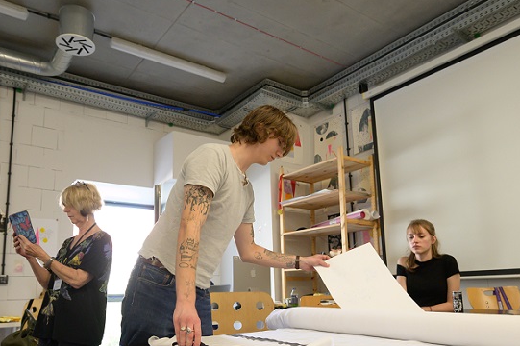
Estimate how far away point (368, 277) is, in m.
1.560
